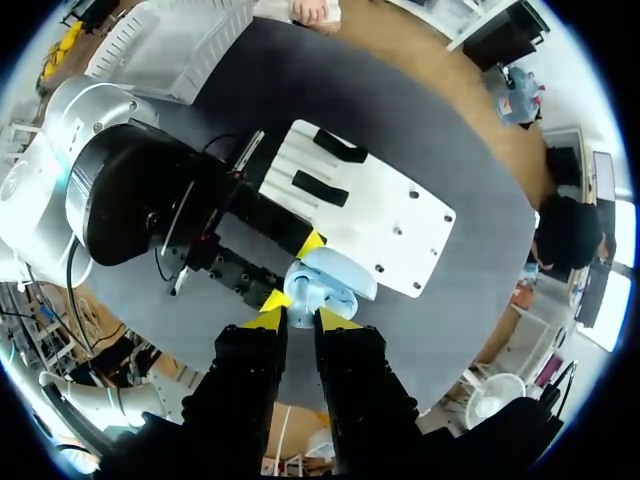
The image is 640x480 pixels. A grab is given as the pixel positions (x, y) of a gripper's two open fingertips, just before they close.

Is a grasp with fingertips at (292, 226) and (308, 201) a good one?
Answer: No

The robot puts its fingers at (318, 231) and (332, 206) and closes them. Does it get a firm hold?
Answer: No

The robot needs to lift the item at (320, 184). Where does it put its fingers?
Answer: [[310, 204], [324, 175]]

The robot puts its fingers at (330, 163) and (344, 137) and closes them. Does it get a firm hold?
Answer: Yes

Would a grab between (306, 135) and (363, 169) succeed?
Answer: Yes

